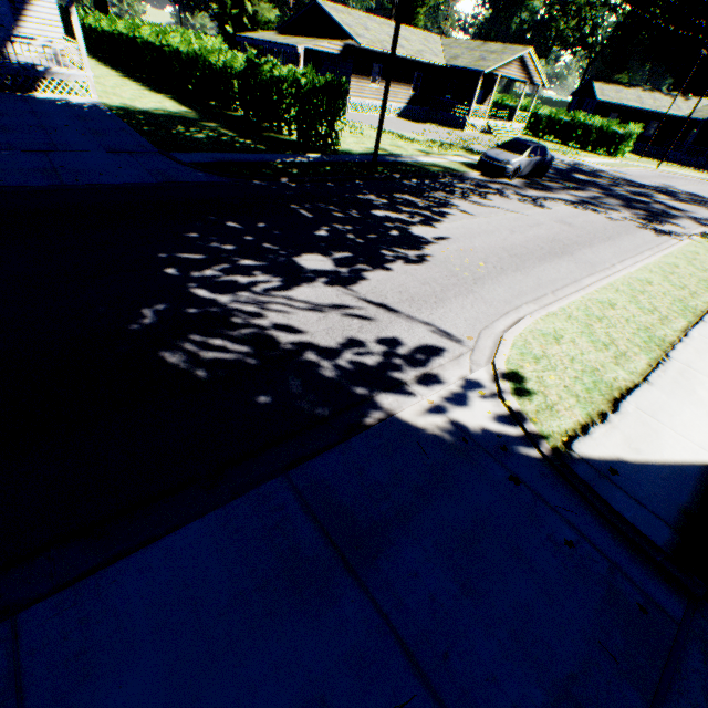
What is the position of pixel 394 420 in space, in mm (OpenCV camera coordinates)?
(502, 832, 4402)

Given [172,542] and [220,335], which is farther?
[220,335]

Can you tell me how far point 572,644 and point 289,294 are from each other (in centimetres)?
565

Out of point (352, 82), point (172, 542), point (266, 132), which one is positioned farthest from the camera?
point (352, 82)

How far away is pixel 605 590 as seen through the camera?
323 centimetres

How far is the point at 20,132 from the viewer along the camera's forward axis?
1134 centimetres

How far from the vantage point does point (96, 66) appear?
2755 cm

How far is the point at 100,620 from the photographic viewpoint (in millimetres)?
2514

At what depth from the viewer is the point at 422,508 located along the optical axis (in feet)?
11.6

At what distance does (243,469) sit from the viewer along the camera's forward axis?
359 centimetres

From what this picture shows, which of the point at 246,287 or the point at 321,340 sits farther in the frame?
the point at 246,287

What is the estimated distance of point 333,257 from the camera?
777cm

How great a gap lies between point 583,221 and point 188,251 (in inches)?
562

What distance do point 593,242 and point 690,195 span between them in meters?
20.4

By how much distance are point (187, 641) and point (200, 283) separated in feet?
16.7

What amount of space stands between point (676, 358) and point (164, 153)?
49.0 ft

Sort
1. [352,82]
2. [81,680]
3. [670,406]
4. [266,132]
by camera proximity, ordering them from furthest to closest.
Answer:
[352,82]
[266,132]
[670,406]
[81,680]

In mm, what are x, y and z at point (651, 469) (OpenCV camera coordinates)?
(3651, 1421, 4352)

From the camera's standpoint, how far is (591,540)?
356cm

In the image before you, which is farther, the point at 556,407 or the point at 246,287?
the point at 246,287

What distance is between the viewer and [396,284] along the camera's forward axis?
7.24 m

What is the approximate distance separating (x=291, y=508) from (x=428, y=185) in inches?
566

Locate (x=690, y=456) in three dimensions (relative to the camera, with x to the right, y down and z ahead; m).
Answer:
(4.40, 1.34, 4.63)
